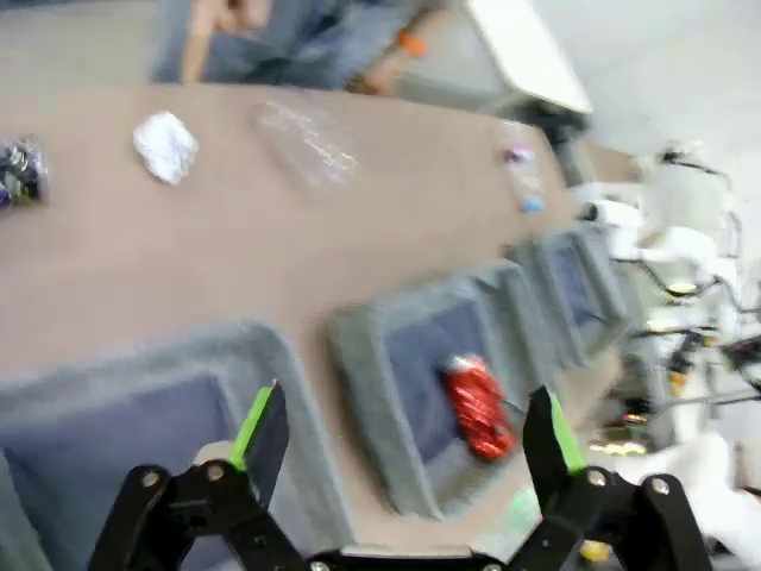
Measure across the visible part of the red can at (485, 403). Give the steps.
True size ≈ 6.1 cm
Edge pixels: (456, 414), (503, 397)
Size in the image = sqrt((503 - 456)^2 + (414 - 397)^2) = 50 px
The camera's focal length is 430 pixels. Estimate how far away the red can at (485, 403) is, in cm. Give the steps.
Distance from the camera = focal length * true size / size in the image = 430 * 6.1 / 50 = 52.5 cm
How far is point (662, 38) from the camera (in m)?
2.410
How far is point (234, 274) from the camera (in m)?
0.384
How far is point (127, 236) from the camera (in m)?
0.324
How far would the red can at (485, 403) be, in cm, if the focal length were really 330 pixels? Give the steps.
Distance from the camera = focal length * true size / size in the image = 330 * 6.1 / 50 = 40.3 cm
